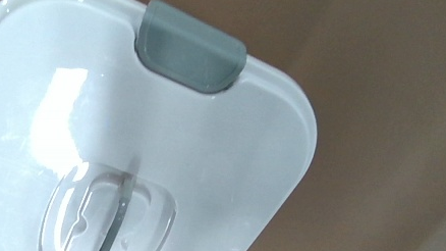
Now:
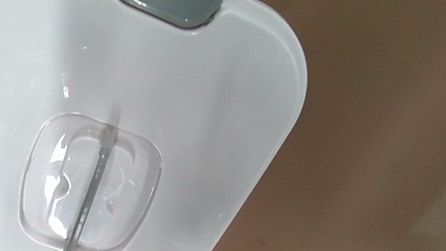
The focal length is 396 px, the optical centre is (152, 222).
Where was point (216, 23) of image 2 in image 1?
[234, 90]
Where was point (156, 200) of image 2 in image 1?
[169, 240]
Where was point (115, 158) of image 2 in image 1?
[131, 202]
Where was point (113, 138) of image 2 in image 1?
[131, 185]
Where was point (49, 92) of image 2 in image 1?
[73, 143]
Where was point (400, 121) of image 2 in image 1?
[402, 159]
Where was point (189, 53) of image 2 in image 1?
[208, 114]
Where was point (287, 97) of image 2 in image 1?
[297, 154]
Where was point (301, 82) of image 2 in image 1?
[311, 141]
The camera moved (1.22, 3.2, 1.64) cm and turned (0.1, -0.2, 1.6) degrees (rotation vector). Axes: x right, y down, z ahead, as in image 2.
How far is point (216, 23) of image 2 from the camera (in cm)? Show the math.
In image 1: (234, 90)
Lens distortion: small
With the camera's turn undone = (234, 90) rotated by (-0.1, 0.2, -1.6) degrees = (232, 88)
Parallax in y = 88 - 23 = 65 px
Pixels from centre = 88 - 222 = -134 px
Depth = (focal length × move down - pixels from centre × move ahead) / parallax = (396 × 3.2 - (-134) × 1.64) / 65 = (1267.2 - (-219.76)) / 65 = 1486.96 / 65 = 22.9 cm
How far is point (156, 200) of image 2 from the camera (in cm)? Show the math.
In image 1: (169, 240)
Lens distortion: small
With the camera's turn undone = (169, 240) rotated by (-0.1, 0.2, -1.6) degrees = (171, 240)
Parallax in y = 240 - 200 = 40 px
Pixels from centre = 240 - 222 = 18 px
Depth = (focal length × move down - pixels from centre × move ahead) / parallax = (396 × 3.2 - 18 × 1.64) / 40 = (1267.2 - 29.52) / 40 = 1237.68 / 40 = 30.9 cm
